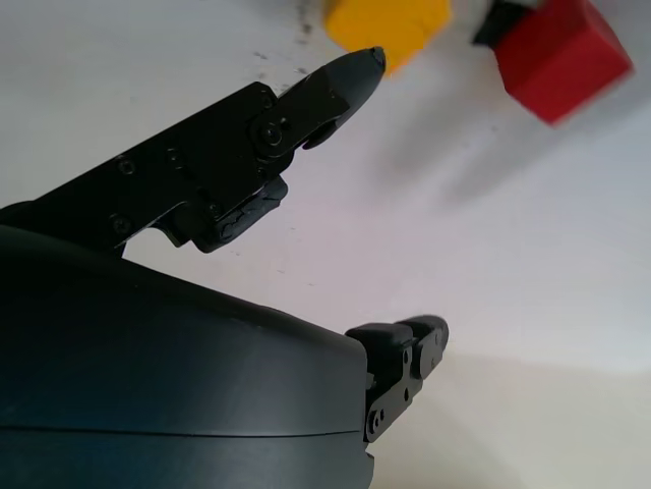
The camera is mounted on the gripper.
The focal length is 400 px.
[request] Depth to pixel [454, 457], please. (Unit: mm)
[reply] 714
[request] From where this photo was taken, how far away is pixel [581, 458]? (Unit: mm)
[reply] 742
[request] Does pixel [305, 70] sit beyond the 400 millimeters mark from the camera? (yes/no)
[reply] No.
